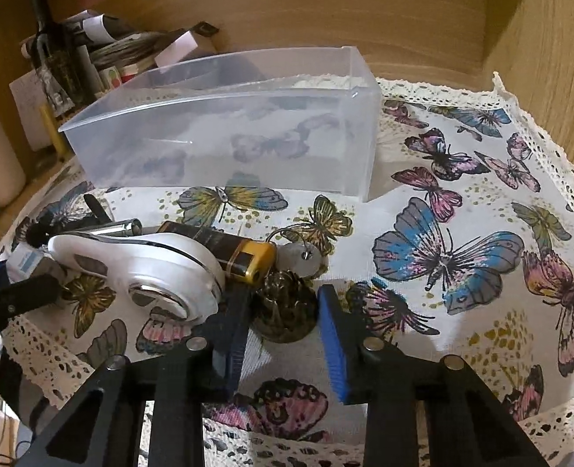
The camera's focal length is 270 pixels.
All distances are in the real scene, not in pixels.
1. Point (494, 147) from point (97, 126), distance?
37 cm
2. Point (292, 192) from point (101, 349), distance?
15 cm
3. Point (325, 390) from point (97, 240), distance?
14 cm
